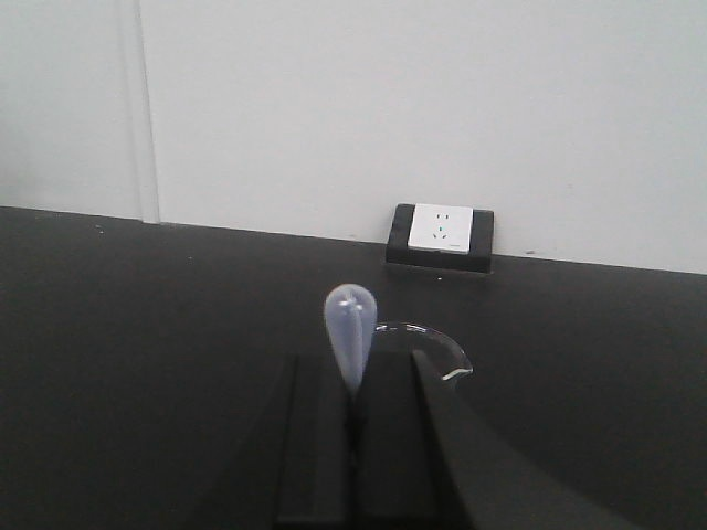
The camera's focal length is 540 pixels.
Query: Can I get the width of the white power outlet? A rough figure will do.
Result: Maybe 82 mm.
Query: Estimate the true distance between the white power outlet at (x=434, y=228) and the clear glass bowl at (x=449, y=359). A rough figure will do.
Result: They're about 304 mm apart.
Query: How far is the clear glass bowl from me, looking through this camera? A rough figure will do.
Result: That's 525 mm.
